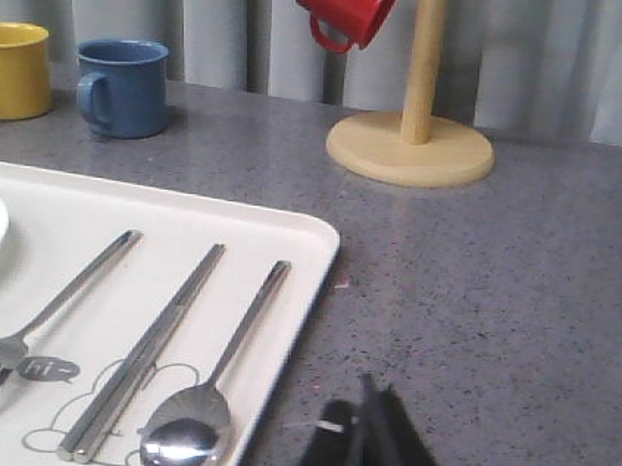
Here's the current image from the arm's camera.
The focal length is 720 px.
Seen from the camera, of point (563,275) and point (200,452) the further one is point (563,275).
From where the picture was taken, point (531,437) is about 34 cm away.
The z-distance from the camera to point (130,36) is 79 cm.
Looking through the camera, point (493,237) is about 51 cm away.
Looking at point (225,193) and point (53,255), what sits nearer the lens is point (53,255).
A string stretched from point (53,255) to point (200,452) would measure 20 cm.
